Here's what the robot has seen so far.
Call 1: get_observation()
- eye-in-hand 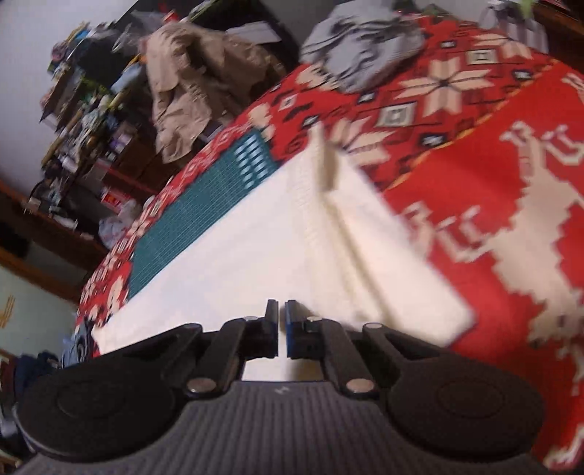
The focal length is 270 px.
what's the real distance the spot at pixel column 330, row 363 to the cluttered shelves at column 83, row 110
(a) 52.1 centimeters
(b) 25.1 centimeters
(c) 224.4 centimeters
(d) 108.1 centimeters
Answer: c
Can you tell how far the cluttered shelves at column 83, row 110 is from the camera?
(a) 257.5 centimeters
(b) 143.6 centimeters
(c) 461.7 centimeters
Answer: b
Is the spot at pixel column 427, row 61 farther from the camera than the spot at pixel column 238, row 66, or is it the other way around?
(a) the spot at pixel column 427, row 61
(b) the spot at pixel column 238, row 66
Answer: b
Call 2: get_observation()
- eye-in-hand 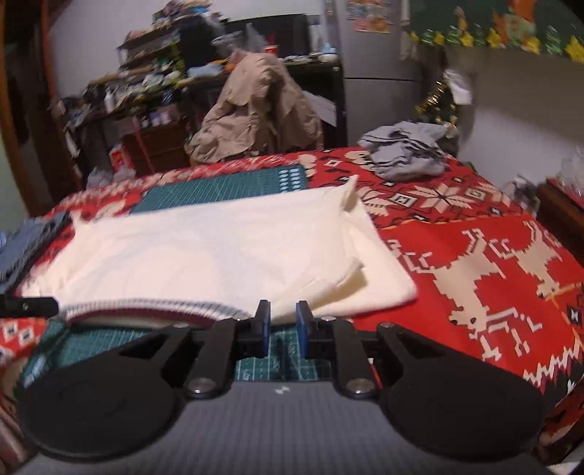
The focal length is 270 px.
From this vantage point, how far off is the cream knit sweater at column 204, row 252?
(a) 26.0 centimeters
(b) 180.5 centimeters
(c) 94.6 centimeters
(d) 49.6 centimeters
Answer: a
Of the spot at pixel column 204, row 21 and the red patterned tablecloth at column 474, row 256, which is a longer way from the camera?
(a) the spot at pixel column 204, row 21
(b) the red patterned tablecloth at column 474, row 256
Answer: a
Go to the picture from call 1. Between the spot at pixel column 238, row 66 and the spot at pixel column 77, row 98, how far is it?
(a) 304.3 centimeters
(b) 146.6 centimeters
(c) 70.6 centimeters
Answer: b
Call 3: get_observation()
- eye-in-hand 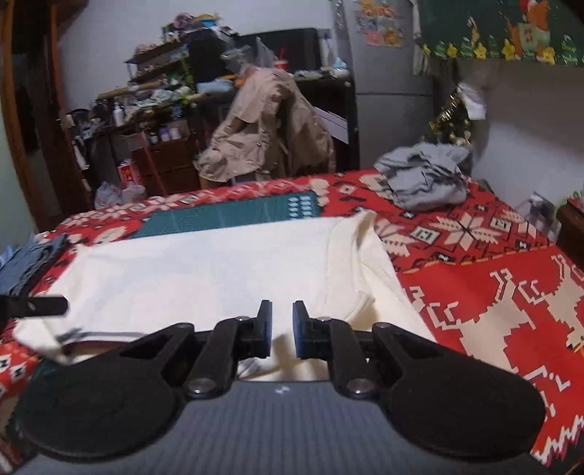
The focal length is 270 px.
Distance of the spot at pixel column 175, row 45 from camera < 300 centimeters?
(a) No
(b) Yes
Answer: b
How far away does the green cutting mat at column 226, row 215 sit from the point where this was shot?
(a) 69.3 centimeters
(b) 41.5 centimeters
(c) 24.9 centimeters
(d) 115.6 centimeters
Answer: b
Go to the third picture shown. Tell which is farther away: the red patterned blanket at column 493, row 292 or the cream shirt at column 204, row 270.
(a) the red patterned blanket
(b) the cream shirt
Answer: b
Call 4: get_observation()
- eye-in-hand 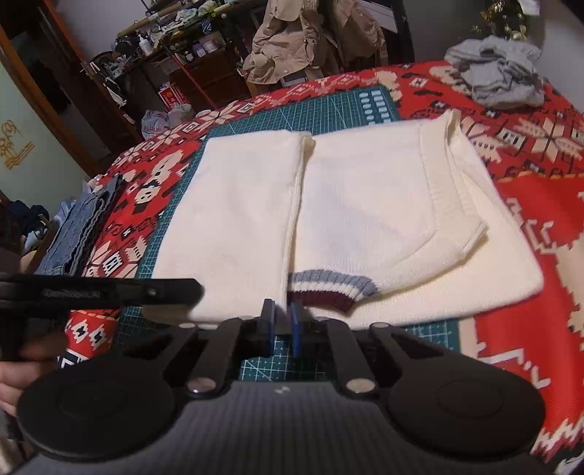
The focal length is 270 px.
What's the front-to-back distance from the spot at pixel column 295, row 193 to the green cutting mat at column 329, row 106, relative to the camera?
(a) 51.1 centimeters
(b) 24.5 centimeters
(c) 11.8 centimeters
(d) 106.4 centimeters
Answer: c
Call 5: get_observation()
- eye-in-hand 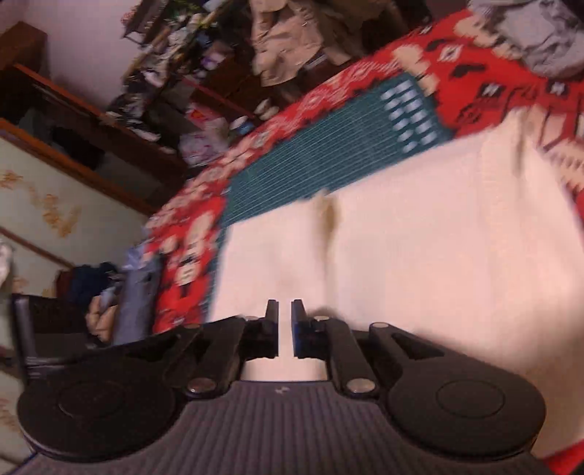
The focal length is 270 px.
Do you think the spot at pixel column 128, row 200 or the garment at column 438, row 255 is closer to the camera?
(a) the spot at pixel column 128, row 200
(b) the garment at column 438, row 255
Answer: b
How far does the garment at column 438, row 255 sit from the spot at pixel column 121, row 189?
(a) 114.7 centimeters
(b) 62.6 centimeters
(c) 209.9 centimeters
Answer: c
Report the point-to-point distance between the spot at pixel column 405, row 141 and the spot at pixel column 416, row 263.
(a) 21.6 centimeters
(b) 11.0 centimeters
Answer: b
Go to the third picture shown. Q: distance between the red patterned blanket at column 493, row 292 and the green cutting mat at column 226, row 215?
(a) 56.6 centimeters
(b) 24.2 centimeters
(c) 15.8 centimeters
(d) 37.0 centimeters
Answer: d
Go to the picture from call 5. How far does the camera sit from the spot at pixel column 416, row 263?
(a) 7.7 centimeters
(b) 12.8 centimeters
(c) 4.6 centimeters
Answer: b
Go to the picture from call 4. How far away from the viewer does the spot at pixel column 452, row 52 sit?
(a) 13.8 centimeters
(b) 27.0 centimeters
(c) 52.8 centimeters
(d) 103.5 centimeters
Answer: b
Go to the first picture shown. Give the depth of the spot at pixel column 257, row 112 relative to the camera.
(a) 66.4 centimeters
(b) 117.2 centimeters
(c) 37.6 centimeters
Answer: c
